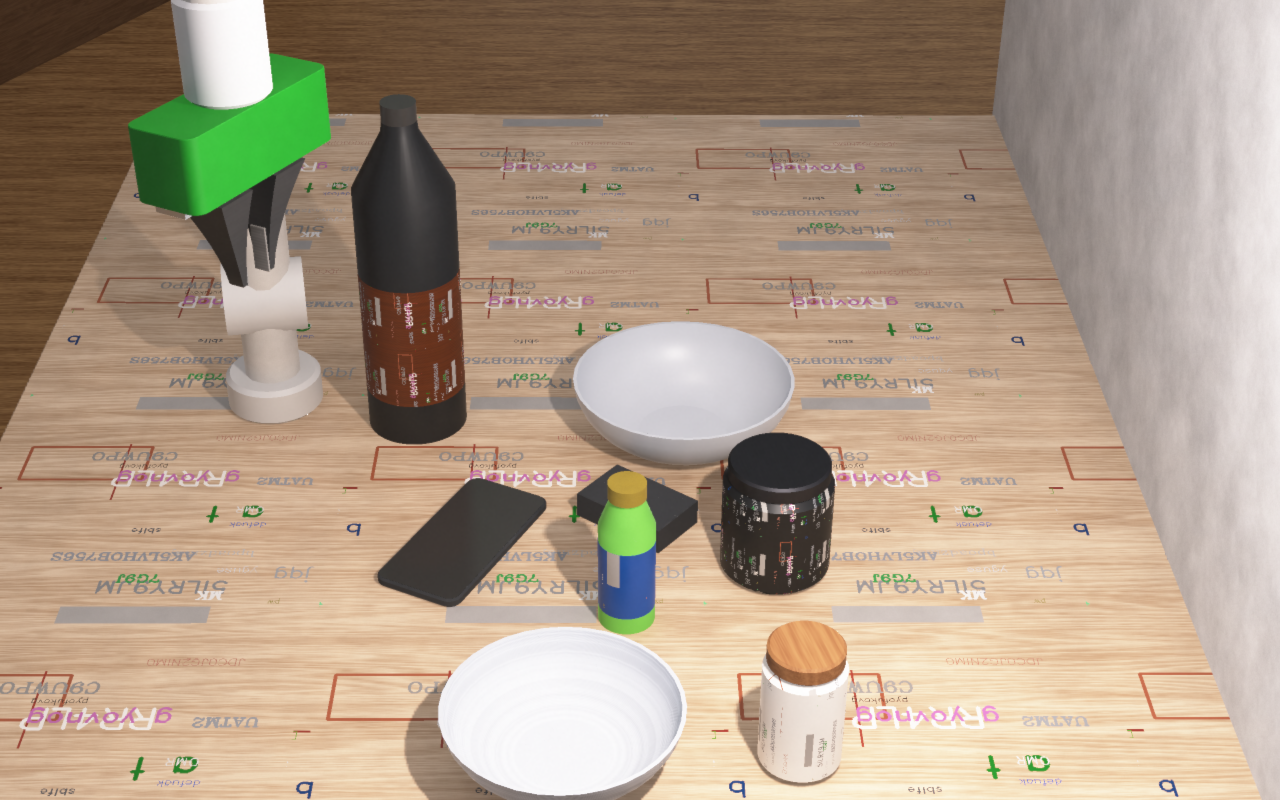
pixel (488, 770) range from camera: 1.36 m
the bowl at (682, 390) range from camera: 1.78 m
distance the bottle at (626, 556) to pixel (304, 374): 0.44 m
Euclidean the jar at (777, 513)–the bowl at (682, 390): 0.31 m
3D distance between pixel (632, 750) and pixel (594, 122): 1.08 m
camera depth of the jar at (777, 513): 1.49 m
